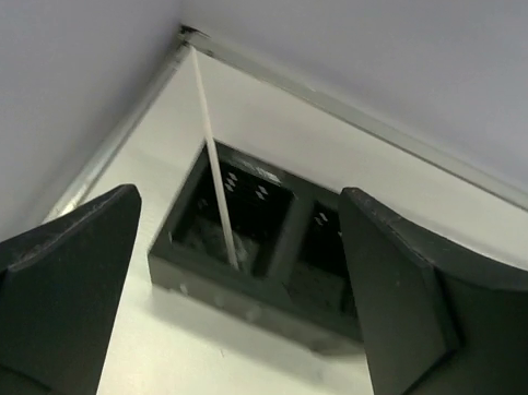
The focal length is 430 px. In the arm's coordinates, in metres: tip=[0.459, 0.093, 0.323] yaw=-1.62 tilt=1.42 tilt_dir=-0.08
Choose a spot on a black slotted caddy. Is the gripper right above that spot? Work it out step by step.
Black slotted caddy: at (237, 298)
Going straight down, the gripper lands at: (184, 320)
Gap right in the image ≈ 0.031 m
Gap up in the image ≈ 0.001 m
Image right, in the arm's axes = (cos(yaw), sin(yaw)) = (cos(-1.62), sin(-1.62)) = (-0.049, -0.999)
Image up, in the arm's axes = (-sin(yaw), cos(yaw)) = (0.999, -0.049)
Move = gap right × image right + gap up × image up = 0.031 × (-0.049, -0.999) + 0.001 × (0.999, -0.049) = (-0.001, -0.031) m
Target = tip + move = (0.459, 0.093) + (-0.001, -0.031) = (0.458, 0.062) m
Distance to move = √((-0.001)² + (-0.031)²) = 0.031 m
Lined up (within 0.02 m)? 0.031 ≥ 0.02, so no
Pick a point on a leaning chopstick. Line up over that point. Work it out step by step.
Leaning chopstick: at (213, 151)
Going straight down, the gripper lands at: (184, 320)
Gap right in the image ≈ 0.005 m
Gap up in the image ≈ 0.107 m
Image right, in the arm's axes = (cos(yaw), sin(yaw)) = (cos(-1.62), sin(-1.62)) = (-0.049, -0.999)
Image up, in the arm's axes = (-sin(yaw), cos(yaw)) = (0.999, -0.049)
Move = gap right × image right + gap up × image up = 0.005 × (-0.049, -0.999) + 0.107 × (0.999, -0.049) = (0.107, -0.010) m
Target = tip + move = (0.459, 0.093) + (0.107, -0.010) = (0.566, 0.083) m
Distance to move = √(0.107² + (-0.010)²) = 0.107 m
Lined up before moving (within 0.02 m)? 0.107 ≥ 0.02, so no
